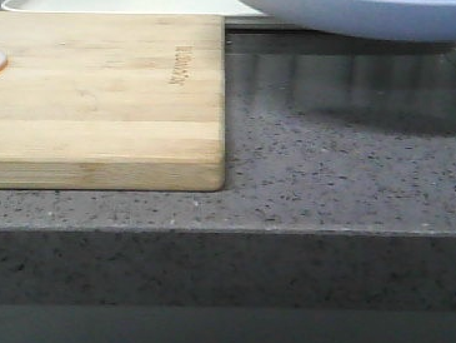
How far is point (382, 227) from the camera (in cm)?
24.4
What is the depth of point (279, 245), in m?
0.244
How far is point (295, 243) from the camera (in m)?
0.244
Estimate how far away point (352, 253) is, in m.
0.245
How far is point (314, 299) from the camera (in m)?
0.255
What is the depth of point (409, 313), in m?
0.283
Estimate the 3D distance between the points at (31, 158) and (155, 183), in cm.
5.3
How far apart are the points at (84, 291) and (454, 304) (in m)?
0.153
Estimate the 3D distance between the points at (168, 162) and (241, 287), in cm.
6.0
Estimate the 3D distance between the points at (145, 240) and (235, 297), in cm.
4.5
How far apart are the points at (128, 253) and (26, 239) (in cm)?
4.1
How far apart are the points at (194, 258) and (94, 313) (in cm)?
6.8
